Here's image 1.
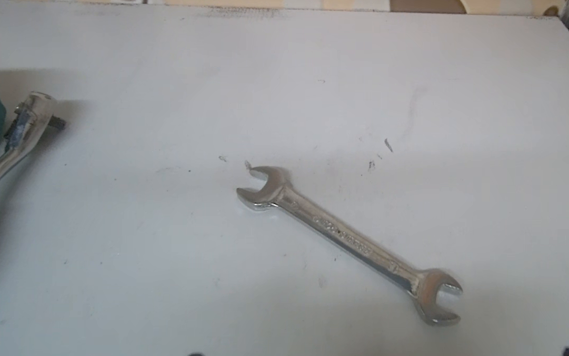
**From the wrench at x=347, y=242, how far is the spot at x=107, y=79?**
I'd say 9.6 inches.

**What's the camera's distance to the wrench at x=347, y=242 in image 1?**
Its depth is about 7.7 inches.

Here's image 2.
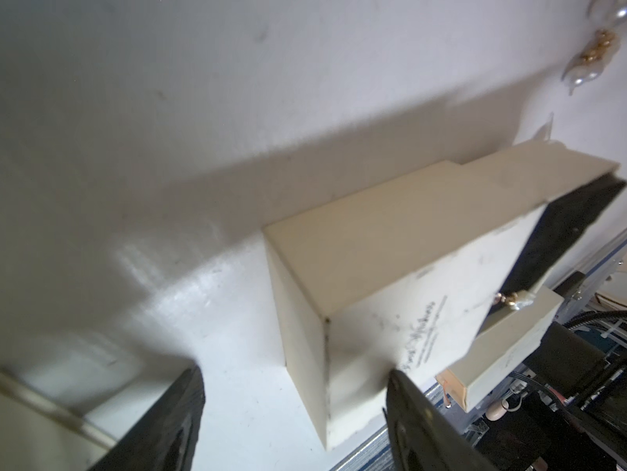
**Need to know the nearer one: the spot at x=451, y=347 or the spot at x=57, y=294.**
Pretty sure it's the spot at x=57, y=294.

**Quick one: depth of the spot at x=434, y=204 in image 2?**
3.2 inches or so.

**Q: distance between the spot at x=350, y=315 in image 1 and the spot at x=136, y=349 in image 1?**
3.9 inches or so.

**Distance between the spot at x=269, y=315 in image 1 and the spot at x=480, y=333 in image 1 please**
Estimated: 4.2 inches.

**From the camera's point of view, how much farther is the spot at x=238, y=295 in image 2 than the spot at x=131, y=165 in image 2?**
1.4 inches farther.

